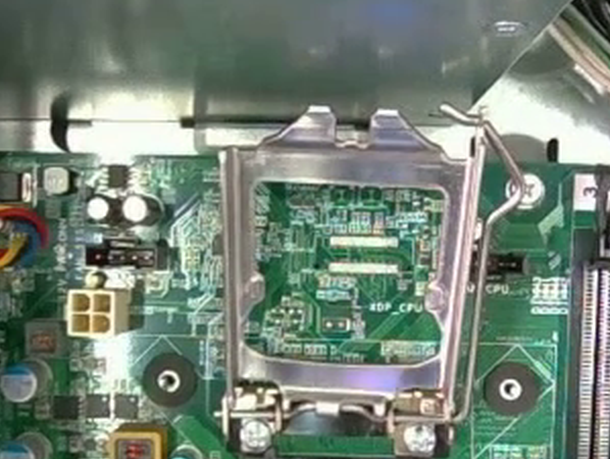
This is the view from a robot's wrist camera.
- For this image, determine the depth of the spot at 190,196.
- about 178 mm
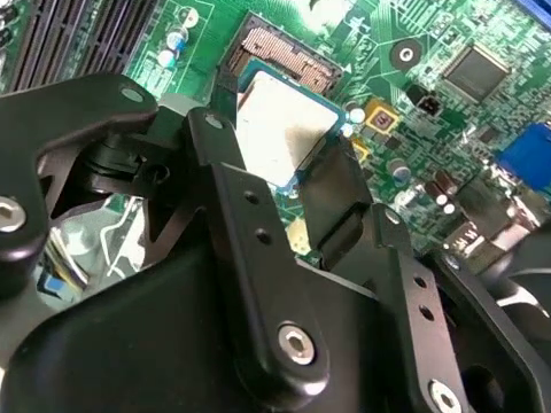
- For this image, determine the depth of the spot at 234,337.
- about 70 mm
